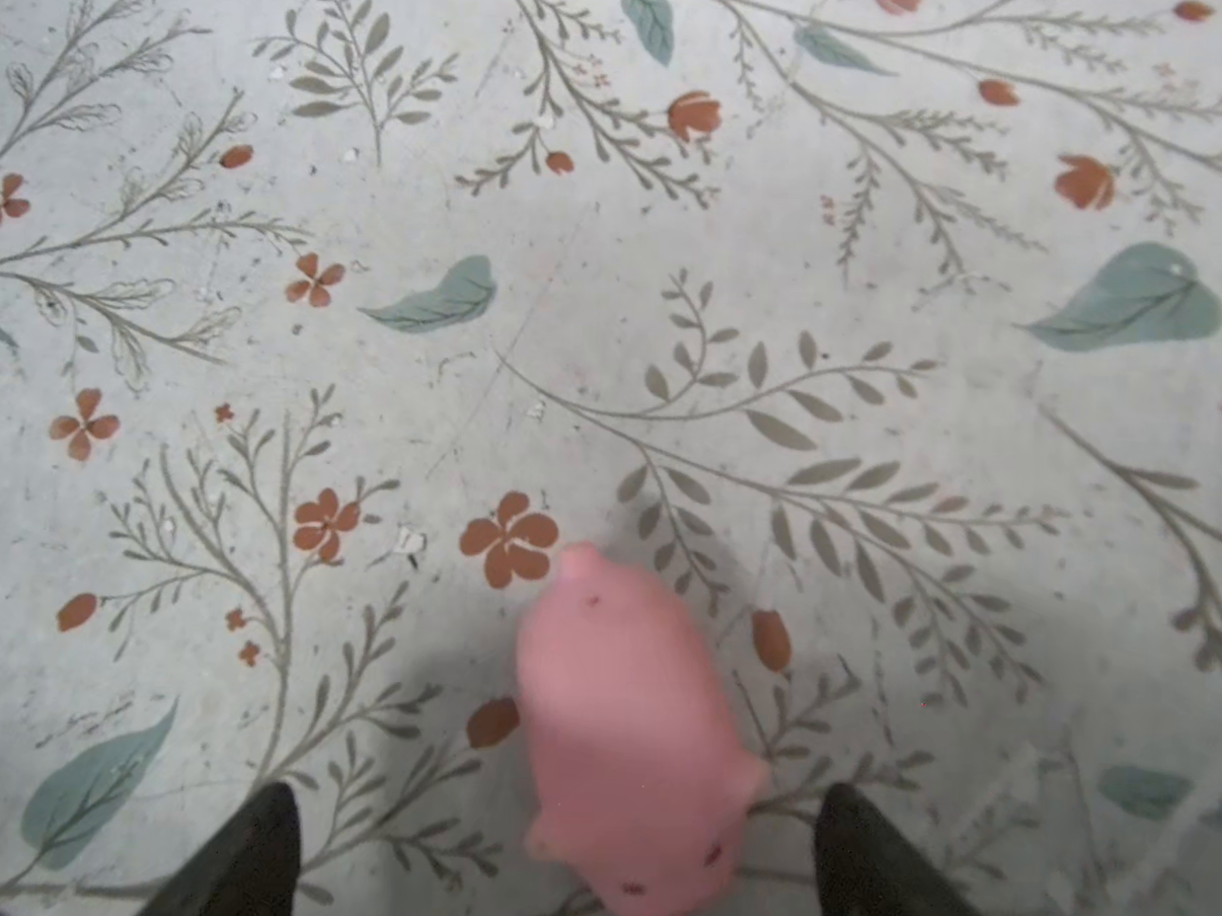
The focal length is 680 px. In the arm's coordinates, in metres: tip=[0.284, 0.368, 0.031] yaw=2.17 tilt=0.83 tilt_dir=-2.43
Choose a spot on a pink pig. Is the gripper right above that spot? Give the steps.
Pink pig: pixel (651, 778)
Spot straight below the gripper: (550, 819)
Offset right in the image: about 0.014 m
Offset up in the image: about 0.006 m
Image right, in the arm's axes = (cos(yaw), sin(yaw)) = (cos(2.17), sin(2.17)) = (-0.564, 0.826)
Image up, in the arm's axes = (-sin(yaw), cos(yaw)) = (-0.826, -0.564)
Move = offset right * image right + offset up * image up = 0.014 * (-0.564, 0.826) + 0.006 * (-0.826, -0.564) = (-0.013, 0.008) m
Goal = tip + move = (0.284, 0.368) + (-0.013, 0.008) = (0.271, 0.376) m
Length of the move = sqrt((-0.013)^2 + 0.008^2) = 0.015 m
Lined up (within 0.02 m)? 0.015 < 0.02, so yes
